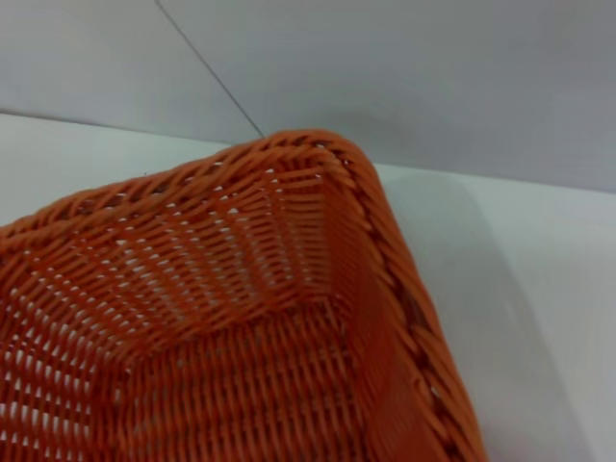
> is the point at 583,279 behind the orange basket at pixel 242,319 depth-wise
no
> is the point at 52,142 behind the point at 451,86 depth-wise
yes
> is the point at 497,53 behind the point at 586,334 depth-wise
no
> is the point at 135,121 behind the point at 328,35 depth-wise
yes
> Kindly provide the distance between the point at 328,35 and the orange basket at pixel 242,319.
15.6 cm
